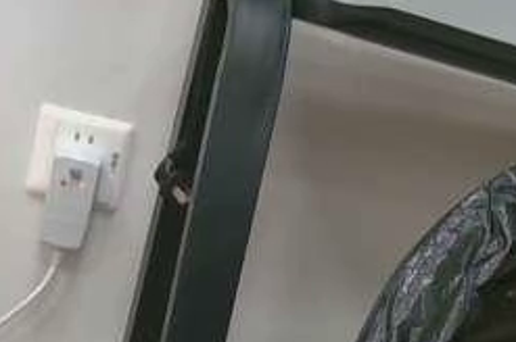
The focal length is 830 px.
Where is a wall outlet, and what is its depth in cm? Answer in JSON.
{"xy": [65, 132], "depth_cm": 75.0}
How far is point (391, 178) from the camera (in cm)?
83.0
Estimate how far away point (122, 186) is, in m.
0.783
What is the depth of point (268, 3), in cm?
51.8
